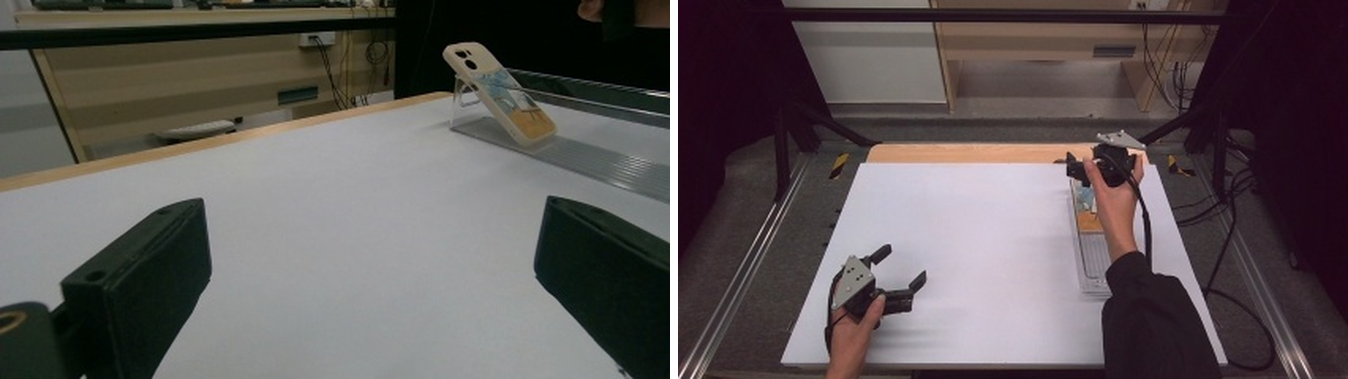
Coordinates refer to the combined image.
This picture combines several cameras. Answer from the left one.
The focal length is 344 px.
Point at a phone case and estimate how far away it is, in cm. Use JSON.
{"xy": [499, 92], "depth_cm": 42.6}
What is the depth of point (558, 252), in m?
0.086
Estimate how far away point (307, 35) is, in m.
1.484
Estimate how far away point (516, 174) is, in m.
0.352
